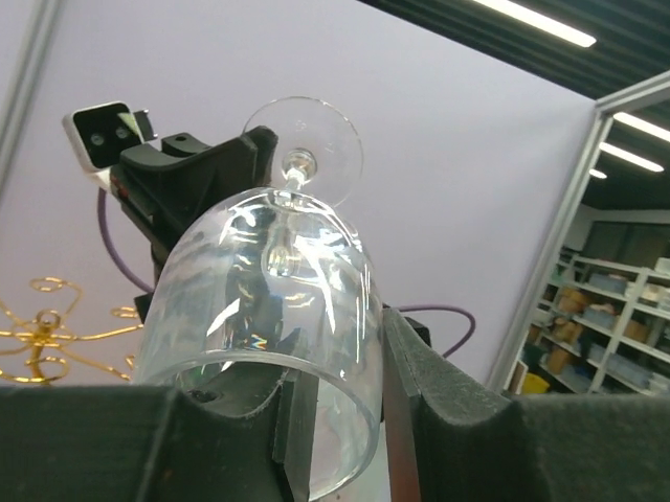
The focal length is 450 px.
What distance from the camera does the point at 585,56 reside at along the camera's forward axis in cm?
275.5

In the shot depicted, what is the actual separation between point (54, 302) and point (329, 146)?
82.9 centimetres

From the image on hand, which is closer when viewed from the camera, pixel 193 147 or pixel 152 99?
pixel 193 147

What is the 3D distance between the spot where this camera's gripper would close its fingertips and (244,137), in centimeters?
12.7

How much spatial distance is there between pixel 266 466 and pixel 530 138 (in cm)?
90.7

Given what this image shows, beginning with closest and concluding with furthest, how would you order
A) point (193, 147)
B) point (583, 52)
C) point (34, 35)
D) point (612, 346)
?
point (193, 147) → point (34, 35) → point (583, 52) → point (612, 346)

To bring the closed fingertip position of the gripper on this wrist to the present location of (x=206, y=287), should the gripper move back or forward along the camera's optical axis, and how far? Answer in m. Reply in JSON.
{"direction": "back", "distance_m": 0.034}

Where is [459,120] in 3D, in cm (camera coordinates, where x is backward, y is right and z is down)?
(-84.3, 23.3, -24.5)

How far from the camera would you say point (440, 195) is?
85.6cm

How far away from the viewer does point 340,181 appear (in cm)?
26.6

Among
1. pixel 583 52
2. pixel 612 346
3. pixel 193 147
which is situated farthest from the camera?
pixel 612 346

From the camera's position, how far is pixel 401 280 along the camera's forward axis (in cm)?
87.2

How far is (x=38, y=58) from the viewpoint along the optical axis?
809mm

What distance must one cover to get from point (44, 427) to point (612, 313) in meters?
5.788

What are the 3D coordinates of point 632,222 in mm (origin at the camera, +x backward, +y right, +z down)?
(-5165, 3508, -340)

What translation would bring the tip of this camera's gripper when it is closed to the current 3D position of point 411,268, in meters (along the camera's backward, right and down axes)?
(-0.720, 0.144, 0.013)

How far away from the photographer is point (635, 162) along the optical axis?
4.154 metres

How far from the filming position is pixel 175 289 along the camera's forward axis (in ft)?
0.394

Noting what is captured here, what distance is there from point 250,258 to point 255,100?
77.6 centimetres

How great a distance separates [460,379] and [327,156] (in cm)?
19.7

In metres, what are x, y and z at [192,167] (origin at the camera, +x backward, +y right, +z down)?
(-0.271, -0.084, -0.049)

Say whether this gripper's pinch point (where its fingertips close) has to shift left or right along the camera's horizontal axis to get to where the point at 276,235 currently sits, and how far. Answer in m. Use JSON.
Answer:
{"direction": "left", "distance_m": 0.021}

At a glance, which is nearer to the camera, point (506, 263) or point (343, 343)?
point (343, 343)

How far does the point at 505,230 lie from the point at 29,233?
0.904 m

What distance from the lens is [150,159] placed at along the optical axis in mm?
291

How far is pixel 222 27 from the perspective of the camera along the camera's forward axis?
819 mm

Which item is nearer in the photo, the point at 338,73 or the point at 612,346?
the point at 338,73
